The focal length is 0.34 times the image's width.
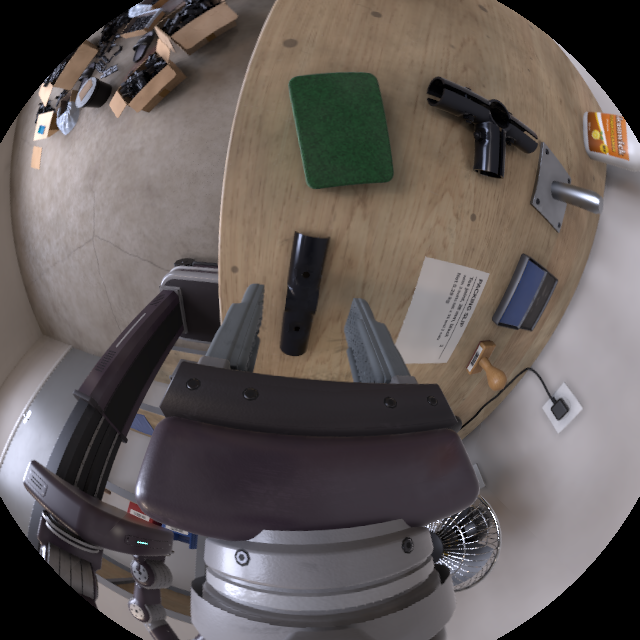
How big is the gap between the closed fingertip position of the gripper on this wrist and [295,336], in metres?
0.082

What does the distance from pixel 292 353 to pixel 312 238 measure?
0.415ft

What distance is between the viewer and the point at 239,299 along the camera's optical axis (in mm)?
215

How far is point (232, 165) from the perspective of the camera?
0.469ft

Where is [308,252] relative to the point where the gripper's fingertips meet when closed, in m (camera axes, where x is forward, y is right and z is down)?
(0.027, 0.000, -0.049)

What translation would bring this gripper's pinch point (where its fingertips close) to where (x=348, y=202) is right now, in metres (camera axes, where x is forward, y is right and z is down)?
(0.017, 0.034, -0.093)

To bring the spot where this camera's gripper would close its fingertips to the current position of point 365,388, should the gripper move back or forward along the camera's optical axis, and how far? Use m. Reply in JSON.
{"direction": "back", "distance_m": 0.084}

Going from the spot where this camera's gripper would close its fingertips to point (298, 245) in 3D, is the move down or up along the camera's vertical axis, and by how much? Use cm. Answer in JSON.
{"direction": "up", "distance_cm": 5.5}

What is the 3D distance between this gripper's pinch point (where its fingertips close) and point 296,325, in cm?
7.4

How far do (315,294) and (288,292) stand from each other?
2.6cm

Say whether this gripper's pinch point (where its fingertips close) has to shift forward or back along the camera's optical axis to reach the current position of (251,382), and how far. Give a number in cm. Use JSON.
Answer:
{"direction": "back", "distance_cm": 9.1}

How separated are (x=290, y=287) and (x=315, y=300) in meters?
0.027

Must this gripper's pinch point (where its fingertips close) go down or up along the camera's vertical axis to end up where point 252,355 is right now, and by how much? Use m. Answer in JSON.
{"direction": "down", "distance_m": 0.028}

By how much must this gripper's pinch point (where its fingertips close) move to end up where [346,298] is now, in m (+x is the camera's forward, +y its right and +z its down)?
(0.070, 0.036, -0.014)

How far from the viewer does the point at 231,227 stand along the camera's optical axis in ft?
0.571

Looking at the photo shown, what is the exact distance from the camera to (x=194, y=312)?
94.9cm

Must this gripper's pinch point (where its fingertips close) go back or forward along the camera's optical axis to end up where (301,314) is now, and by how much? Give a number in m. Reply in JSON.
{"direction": "forward", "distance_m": 0.060}

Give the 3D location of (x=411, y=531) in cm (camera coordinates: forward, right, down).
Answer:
(3.0, 2.0, 4.7)

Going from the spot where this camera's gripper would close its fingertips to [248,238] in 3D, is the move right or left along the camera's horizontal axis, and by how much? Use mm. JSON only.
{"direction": "left", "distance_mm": 55}

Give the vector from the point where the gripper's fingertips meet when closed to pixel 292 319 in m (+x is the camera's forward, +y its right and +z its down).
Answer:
(0.064, -0.018, 0.008)
